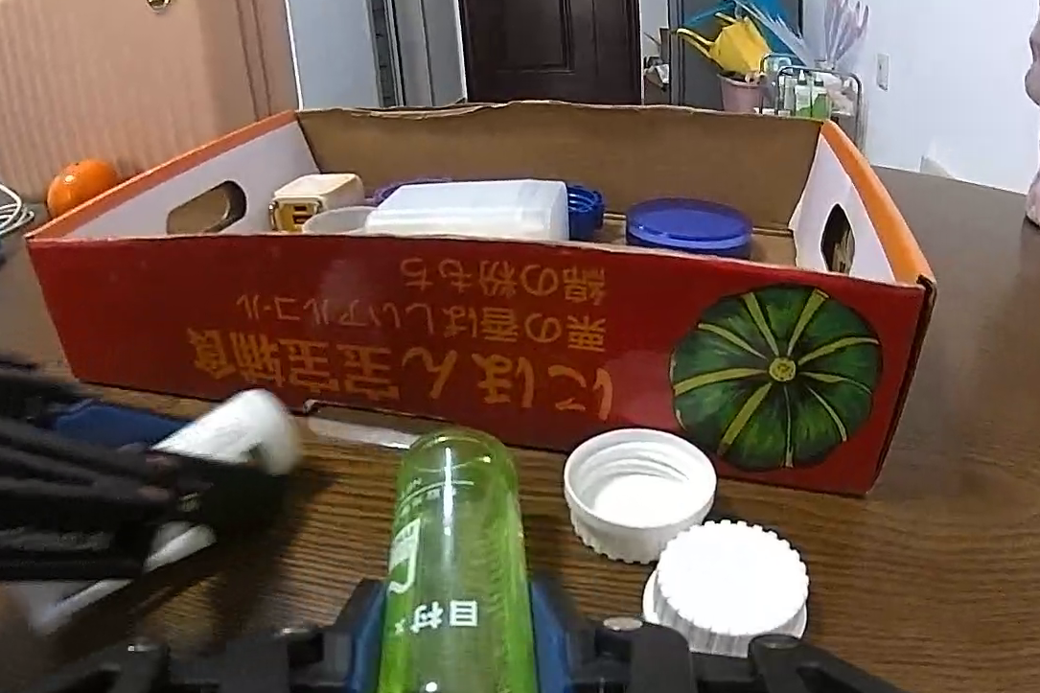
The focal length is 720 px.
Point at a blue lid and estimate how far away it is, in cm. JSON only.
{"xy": [682, 224], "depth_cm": 33.0}
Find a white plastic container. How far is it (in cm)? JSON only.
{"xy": [480, 207], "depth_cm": 29.6}
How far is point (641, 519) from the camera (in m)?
0.179
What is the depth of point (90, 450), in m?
0.141
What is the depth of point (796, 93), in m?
1.597
